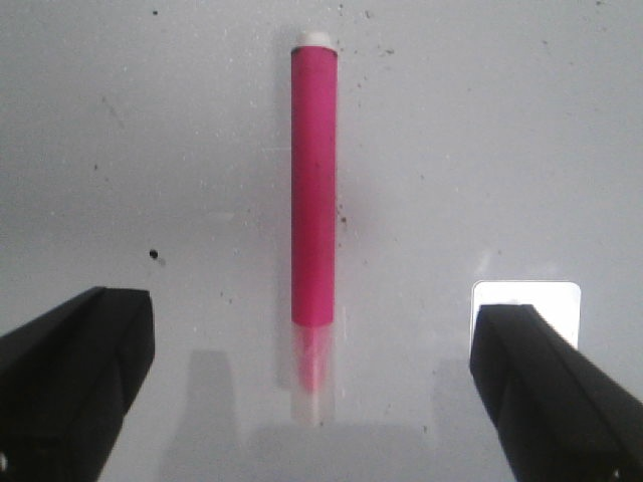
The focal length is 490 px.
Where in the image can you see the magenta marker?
(313, 191)

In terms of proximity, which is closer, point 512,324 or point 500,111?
point 512,324

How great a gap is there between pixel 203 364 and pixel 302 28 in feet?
0.42

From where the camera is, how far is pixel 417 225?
181mm

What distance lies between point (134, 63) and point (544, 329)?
15.5cm

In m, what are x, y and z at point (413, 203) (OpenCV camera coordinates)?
(0.033, -0.006, 0.181)

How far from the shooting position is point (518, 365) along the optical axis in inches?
3.41

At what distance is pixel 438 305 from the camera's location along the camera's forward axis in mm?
184

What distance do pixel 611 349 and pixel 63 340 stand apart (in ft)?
0.61

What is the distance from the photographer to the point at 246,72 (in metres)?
0.18

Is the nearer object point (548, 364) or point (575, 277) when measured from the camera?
point (548, 364)

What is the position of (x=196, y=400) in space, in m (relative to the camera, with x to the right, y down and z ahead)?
(-0.047, 0.068, 0.185)

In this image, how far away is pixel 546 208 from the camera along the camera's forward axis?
182 millimetres

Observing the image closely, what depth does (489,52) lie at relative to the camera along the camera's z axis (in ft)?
0.58

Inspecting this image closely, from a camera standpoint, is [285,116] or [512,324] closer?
[512,324]

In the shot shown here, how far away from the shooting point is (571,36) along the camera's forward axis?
17.8cm

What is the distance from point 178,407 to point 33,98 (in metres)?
0.12

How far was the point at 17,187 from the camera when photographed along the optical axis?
0.585 ft
